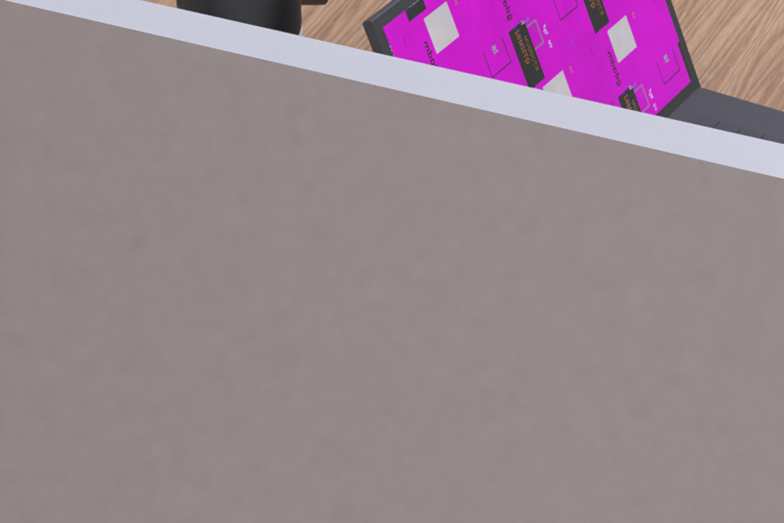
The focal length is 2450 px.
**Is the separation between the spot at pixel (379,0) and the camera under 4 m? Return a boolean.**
True

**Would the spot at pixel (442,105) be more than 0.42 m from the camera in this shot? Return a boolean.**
True

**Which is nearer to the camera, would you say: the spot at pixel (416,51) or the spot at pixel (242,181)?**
The spot at pixel (242,181)

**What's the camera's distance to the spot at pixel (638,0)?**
Approx. 1.89 m

